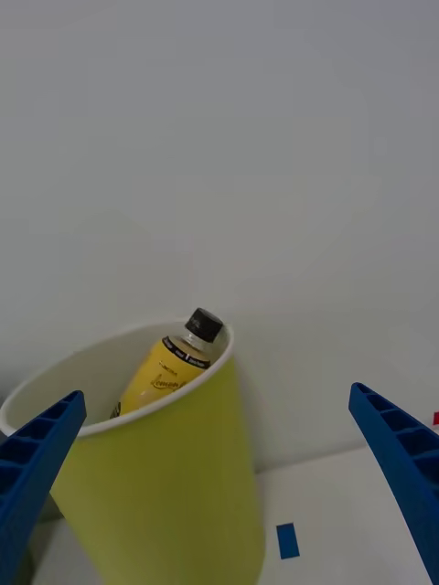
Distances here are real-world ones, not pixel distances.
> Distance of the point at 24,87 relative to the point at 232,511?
43.0 centimetres.
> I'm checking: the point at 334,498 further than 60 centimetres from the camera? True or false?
False.
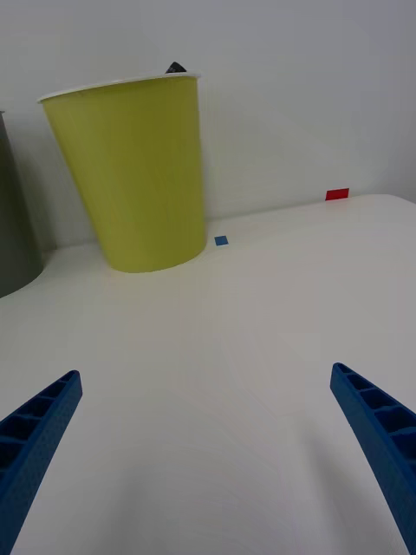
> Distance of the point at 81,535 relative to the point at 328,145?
62.4 centimetres.
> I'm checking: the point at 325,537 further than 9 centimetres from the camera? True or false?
True.
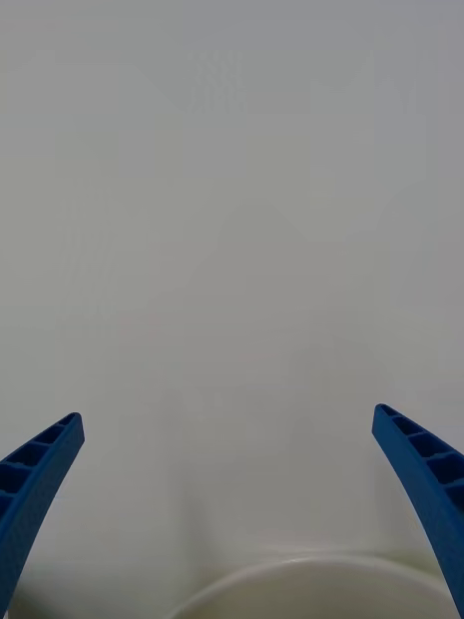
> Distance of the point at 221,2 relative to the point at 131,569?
40.1 centimetres.
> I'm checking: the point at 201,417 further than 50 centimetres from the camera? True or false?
False.
